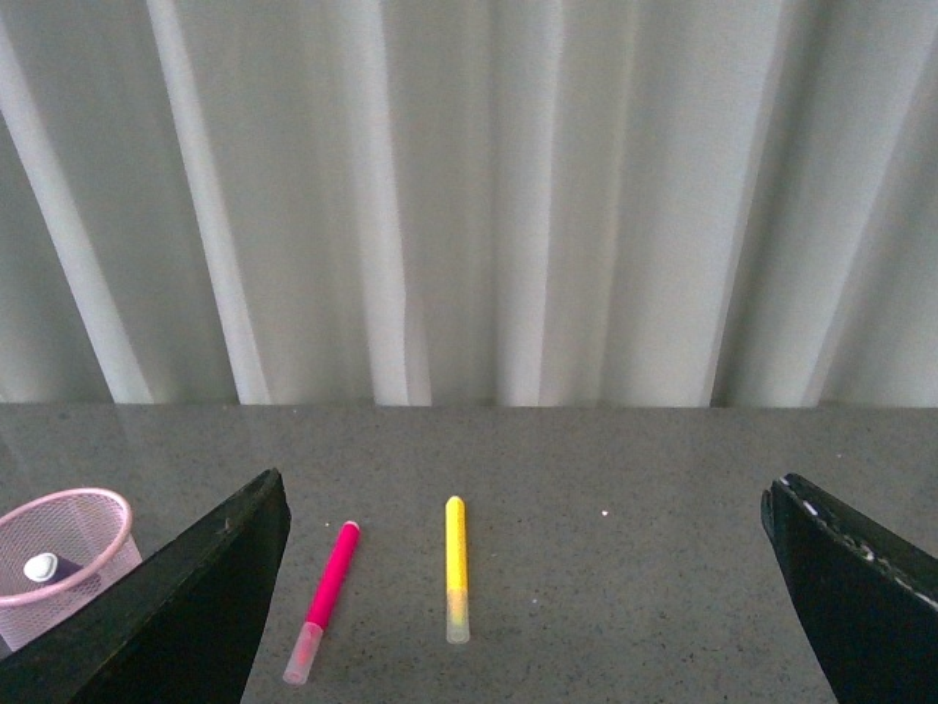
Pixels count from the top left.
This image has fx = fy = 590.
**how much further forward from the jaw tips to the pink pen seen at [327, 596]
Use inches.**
7.8 inches

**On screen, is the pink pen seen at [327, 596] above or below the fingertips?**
below

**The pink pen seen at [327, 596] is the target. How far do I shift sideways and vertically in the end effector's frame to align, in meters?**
0.110 meters to the left, then 0.283 meters down

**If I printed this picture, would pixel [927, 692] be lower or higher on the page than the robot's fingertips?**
lower

